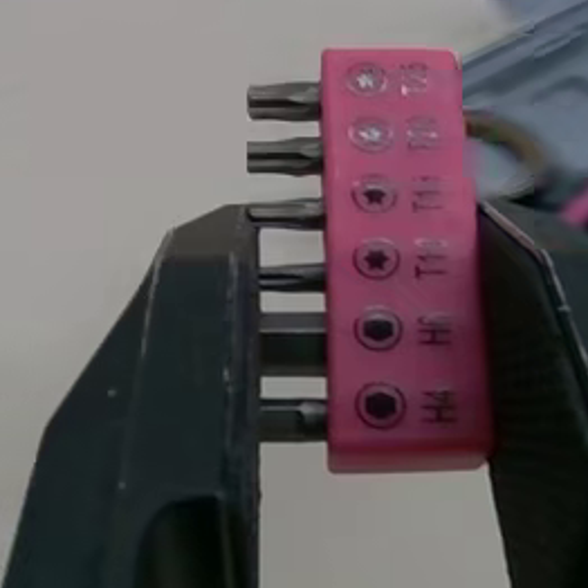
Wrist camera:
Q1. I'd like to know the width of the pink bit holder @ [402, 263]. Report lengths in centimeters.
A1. 1.5 cm

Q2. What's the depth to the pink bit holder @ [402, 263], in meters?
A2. 0.086 m

